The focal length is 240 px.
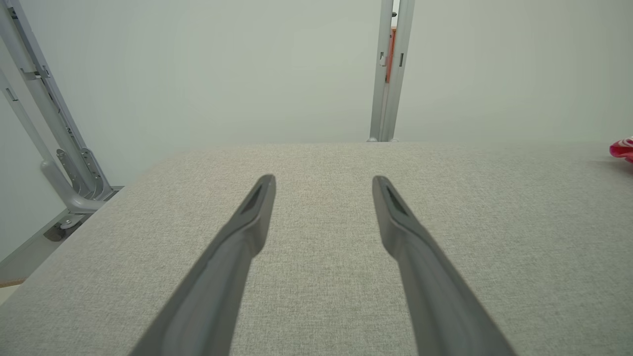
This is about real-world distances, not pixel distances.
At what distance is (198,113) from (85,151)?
1.481 ft

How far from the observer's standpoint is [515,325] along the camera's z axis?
0.608ft

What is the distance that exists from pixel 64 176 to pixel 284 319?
1081 mm

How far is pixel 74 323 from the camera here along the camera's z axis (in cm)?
19.6

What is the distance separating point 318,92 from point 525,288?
651 mm

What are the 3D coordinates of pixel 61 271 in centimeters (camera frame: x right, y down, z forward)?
(-27.7, 11.1, 24.6)

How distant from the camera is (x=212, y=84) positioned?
0.72 m

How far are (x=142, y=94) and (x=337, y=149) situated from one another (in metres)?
0.67

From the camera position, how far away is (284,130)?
79.3 cm

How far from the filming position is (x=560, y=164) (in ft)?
1.27

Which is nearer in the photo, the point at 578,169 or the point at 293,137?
the point at 578,169

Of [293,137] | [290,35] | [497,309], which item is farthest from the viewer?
[293,137]

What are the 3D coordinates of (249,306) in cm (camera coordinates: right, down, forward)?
(-5.7, 11.8, 20.6)

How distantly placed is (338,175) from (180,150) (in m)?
0.68

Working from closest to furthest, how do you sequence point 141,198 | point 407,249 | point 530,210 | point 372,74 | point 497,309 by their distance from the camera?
point 407,249, point 497,309, point 530,210, point 141,198, point 372,74

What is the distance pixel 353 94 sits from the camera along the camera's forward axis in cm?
73.5

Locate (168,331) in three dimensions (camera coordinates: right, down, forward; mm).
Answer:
(-31, 34, 49)

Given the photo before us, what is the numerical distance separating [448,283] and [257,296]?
0.19 metres

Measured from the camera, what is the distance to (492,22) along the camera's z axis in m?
0.62

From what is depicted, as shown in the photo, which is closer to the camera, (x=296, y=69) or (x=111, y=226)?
(x=111, y=226)

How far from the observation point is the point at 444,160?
1.318 ft

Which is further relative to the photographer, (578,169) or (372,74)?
(372,74)

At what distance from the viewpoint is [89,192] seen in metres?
0.87
